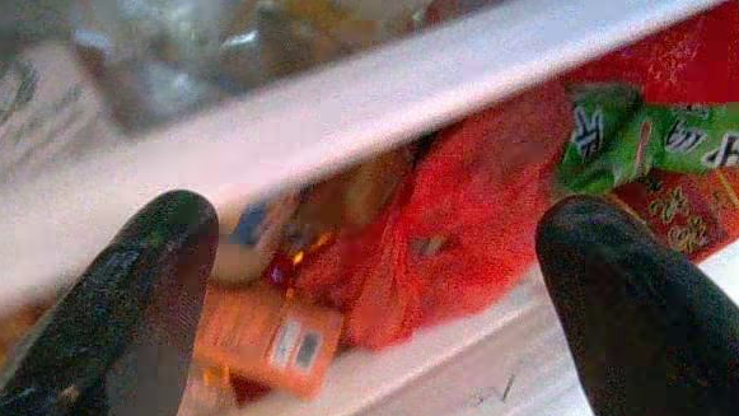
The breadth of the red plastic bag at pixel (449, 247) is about 0.08 metres.
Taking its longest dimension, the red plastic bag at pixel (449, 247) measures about 0.18 metres.
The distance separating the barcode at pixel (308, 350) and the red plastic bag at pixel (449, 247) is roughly 0.10 metres.
